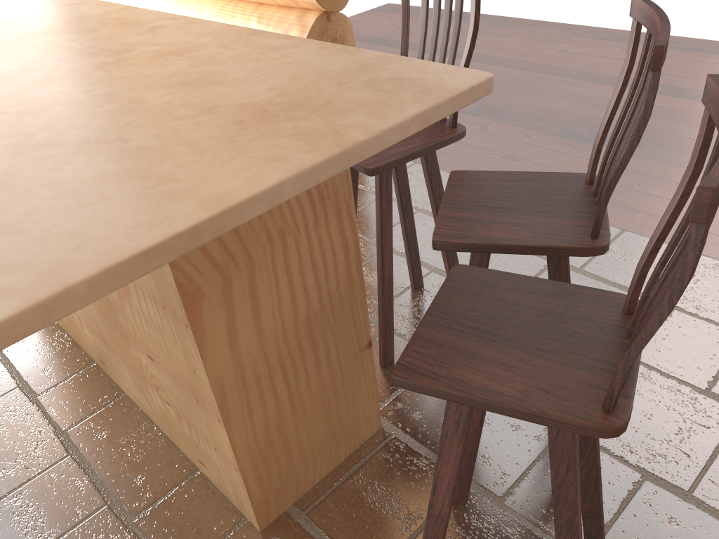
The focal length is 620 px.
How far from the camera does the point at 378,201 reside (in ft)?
6.92

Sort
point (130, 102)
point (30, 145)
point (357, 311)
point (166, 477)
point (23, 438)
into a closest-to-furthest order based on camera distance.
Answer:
1. point (30, 145)
2. point (130, 102)
3. point (357, 311)
4. point (166, 477)
5. point (23, 438)

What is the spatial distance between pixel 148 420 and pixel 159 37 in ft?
4.43

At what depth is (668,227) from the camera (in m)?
1.14

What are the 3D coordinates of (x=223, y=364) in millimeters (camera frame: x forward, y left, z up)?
(1539, 336, -235)

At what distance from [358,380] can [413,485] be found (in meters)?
0.38

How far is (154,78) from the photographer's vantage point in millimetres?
1551

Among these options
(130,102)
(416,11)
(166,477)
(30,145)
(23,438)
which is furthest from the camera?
(416,11)

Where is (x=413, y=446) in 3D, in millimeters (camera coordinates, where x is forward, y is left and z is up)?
(2098, -181, -595)

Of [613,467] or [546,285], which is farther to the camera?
[613,467]

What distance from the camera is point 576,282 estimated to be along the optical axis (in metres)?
2.72

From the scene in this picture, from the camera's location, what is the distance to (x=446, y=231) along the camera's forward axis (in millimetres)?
1578

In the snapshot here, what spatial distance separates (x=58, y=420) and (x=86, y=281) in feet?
5.94

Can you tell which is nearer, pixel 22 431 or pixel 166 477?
pixel 166 477

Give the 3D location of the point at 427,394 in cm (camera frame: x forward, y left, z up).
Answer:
(117, -13, -23)

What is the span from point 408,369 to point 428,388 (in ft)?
0.19

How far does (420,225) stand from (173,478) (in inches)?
69.1

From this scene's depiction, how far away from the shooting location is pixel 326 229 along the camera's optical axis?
5.33 ft

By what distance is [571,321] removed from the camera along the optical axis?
1.25 meters

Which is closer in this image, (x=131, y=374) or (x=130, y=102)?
(x=130, y=102)

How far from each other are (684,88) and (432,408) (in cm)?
343

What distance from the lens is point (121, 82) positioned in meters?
1.55

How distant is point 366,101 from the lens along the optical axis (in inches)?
49.7
